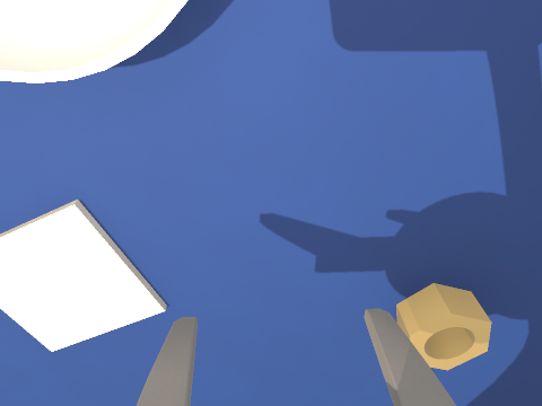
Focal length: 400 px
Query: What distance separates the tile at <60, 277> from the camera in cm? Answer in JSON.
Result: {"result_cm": 18.3}
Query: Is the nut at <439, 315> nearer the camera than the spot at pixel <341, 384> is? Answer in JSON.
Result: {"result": true}
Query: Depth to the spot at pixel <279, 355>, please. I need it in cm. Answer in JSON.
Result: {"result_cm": 23.0}
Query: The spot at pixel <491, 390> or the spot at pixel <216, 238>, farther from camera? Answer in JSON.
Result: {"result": "spot at pixel <491, 390>"}
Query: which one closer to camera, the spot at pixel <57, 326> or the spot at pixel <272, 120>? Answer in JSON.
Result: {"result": "spot at pixel <272, 120>"}
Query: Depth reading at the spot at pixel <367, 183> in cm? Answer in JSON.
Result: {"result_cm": 17.1}
